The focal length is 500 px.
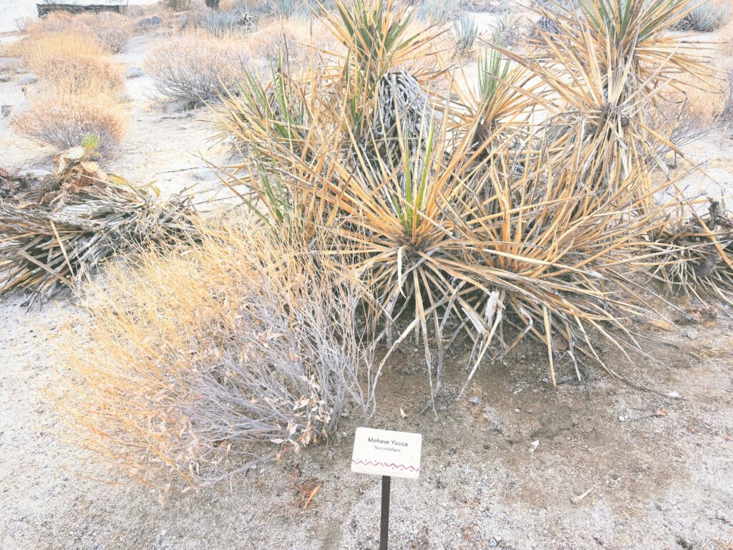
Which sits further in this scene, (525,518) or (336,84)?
(336,84)

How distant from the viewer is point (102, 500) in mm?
1901

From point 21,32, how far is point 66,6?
115 inches

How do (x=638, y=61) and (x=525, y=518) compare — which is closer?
(x=525, y=518)

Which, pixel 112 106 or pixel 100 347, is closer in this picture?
pixel 100 347

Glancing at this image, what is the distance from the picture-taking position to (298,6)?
1106cm

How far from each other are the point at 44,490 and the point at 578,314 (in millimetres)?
2244

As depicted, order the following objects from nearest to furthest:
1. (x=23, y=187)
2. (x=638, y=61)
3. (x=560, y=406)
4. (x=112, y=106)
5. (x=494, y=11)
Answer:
(x=560, y=406), (x=638, y=61), (x=23, y=187), (x=112, y=106), (x=494, y=11)

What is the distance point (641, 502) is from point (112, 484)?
1.96 metres

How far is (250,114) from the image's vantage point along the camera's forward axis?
319cm

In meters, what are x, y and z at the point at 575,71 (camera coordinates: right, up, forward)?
(1.13, 1.10, 2.70)

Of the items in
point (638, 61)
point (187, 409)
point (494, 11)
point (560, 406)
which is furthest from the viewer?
point (494, 11)

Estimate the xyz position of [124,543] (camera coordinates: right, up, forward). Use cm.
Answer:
(-85, -94, 175)

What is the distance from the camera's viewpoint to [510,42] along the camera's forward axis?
15.4 ft

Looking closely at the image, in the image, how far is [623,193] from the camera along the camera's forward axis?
2197mm

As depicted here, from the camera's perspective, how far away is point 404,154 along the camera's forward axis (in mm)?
2072

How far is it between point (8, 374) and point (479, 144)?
2.77 metres

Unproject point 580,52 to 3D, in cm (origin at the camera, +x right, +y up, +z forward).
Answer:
(114, 118, 265)

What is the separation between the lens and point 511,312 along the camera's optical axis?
8.04ft

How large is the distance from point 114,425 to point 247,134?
5.43 feet

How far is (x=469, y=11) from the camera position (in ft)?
41.8

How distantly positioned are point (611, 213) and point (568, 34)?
116cm

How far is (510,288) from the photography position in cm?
199
